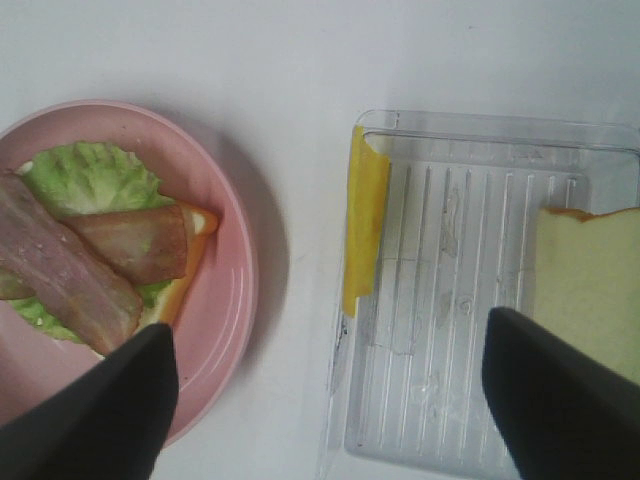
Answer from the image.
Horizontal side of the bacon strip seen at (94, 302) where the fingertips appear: right
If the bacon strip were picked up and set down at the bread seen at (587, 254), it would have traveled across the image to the right.
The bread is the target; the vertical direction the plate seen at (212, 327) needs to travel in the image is up.
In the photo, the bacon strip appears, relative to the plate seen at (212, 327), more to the left.
